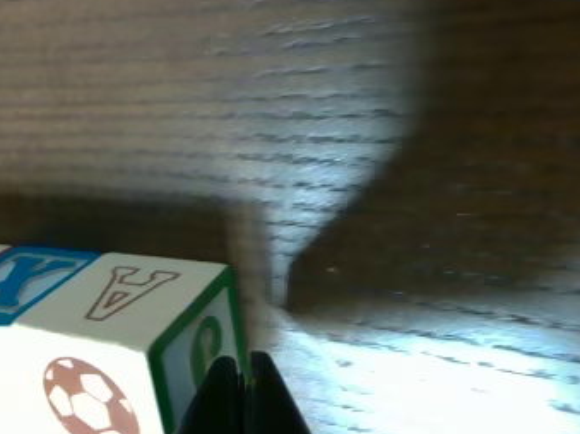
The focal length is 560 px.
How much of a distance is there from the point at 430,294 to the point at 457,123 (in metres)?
0.029

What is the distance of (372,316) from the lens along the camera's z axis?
0.331ft

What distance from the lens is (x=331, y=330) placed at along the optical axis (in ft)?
0.346

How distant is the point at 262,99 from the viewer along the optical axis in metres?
0.092

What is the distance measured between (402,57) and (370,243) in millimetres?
31

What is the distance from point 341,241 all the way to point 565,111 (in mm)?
39

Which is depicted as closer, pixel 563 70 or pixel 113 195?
pixel 563 70

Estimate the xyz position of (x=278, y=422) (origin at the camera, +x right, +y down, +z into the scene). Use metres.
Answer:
(-0.002, 0.025, 0.070)

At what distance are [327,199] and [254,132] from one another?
0.056 feet

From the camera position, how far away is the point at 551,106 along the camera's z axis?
0.078 m

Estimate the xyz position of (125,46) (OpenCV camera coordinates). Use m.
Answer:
(-0.030, -0.031, 0.098)

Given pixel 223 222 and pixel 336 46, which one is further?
pixel 223 222

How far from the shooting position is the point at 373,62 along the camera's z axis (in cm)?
8.4

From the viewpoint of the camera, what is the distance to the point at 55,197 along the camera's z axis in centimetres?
11.9

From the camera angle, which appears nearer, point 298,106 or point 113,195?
point 298,106

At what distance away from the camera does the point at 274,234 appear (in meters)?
0.102

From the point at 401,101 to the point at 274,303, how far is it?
0.150ft

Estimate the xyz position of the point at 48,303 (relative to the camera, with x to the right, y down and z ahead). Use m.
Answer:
(-0.045, 0.016, 0.100)

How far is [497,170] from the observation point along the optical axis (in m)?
0.084

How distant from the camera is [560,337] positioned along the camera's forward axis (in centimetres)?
9.0

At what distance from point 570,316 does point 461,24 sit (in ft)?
0.152
